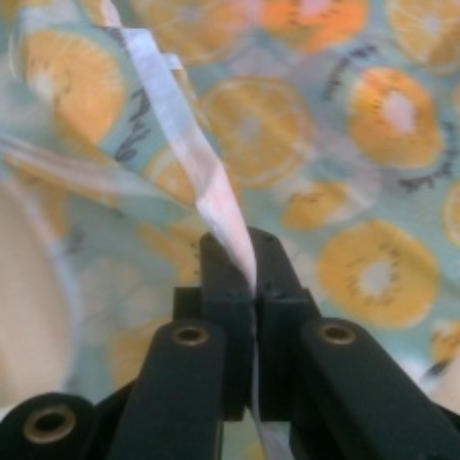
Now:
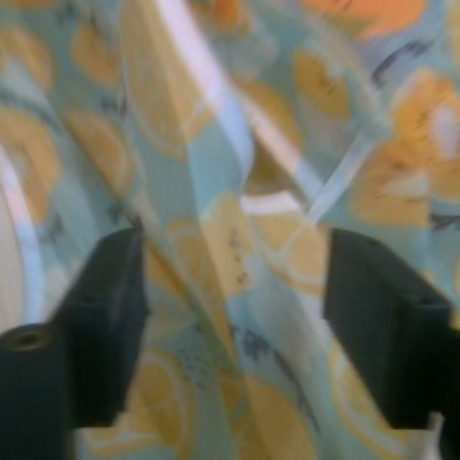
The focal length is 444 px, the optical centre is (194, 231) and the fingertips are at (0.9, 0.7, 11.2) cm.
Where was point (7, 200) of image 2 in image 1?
[32, 226]
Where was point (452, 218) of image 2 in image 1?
[421, 180]
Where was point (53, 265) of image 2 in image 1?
[84, 269]
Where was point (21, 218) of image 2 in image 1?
[47, 238]
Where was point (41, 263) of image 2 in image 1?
[71, 270]
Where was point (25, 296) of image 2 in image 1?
[64, 298]
